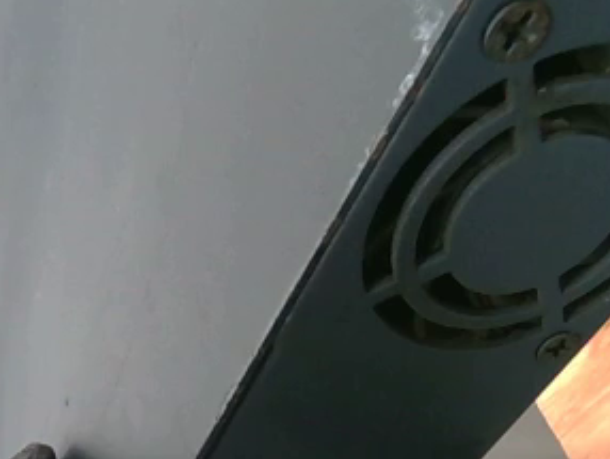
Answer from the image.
Camera distance of the point at column 286, row 233?
[a] 8.3 centimeters
[b] 5.0 centimeters
[c] 3.0 centimeters
[d] 13.8 centimeters
Answer:
a
Camera distance of the point at column 438, row 400?
[a] 9.9 centimeters
[b] 2.3 centimeters
[c] 4.8 centimeters
Answer:
a
Camera distance of the switch @ column 180, row 148?
[a] 18.4 centimeters
[b] 11.4 centimeters
Answer:
b
Camera distance of the fan vents @ column 521, row 191?
[a] 4.0 centimeters
[b] 8.0 centimeters
Answer:
b
Camera distance of the point at column 293, row 378?
[a] 5.1 centimeters
[b] 8.9 centimeters
[c] 27.4 centimeters
[d] 15.6 centimeters
Answer:
b
Camera distance of the point at column 453, row 383?
[a] 9.7 centimeters
[b] 4.9 centimeters
[c] 19.2 centimeters
[d] 37.8 centimeters
Answer:
a
Give me the direct distance from the switch @ column 180, row 148 to the point at column 438, row 400.
[a] 4.8 centimeters
[b] 3.4 centimeters
Answer:
a
Along the viewing direction, how far away is the point at column 152, row 141?
[a] 26.2 centimeters
[b] 5.9 centimeters
[c] 12.4 centimeters
[d] 55.3 centimeters
Answer:
c
